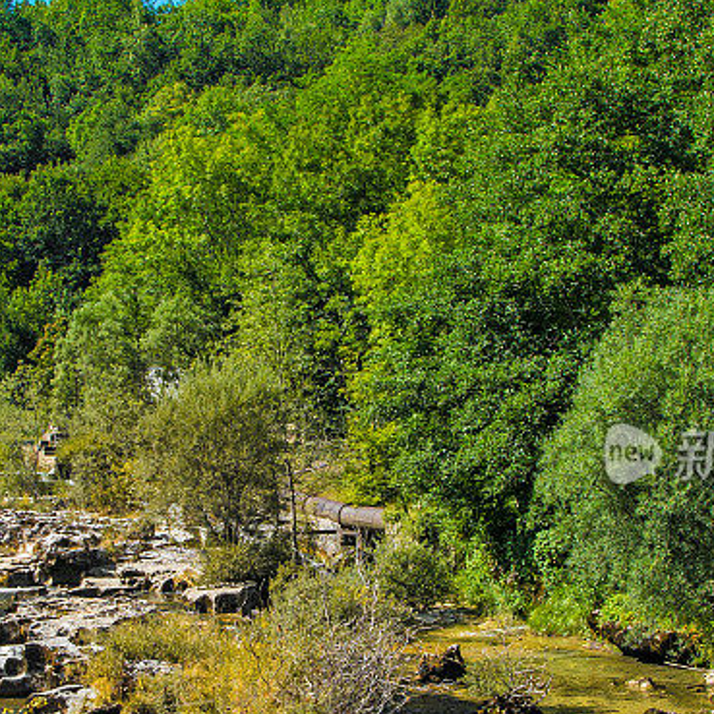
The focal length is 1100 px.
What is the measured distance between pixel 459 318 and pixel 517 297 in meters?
1.36

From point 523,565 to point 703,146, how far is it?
8789 millimetres

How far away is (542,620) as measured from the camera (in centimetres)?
2058

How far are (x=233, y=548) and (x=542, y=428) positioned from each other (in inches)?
339

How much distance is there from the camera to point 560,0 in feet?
223

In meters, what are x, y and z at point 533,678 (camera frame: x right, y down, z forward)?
(2.74, 5.04, 17.08)

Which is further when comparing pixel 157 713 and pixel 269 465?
pixel 269 465

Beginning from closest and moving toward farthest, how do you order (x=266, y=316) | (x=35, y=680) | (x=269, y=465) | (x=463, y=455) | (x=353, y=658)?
(x=353, y=658) → (x=35, y=680) → (x=463, y=455) → (x=269, y=465) → (x=266, y=316)

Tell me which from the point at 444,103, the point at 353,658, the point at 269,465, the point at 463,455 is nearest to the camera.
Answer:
the point at 353,658

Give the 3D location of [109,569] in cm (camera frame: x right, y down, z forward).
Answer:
(-678, 583, 2919)

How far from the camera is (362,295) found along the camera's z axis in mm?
42396

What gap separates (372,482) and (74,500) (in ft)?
50.4

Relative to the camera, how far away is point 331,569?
87.4ft

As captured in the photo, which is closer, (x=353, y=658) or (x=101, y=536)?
(x=353, y=658)

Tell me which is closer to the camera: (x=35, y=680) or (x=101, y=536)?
(x=35, y=680)

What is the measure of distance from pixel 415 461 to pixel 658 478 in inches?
381

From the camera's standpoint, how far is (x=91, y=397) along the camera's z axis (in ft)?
151

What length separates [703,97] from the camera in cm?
1846

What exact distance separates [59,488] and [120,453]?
531 centimetres

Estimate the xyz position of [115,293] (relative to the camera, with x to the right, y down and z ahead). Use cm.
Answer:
(-1427, -372, 6405)

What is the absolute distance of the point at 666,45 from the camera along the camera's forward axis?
21.0m

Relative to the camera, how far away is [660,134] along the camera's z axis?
22158 millimetres

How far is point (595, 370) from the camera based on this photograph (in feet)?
55.6
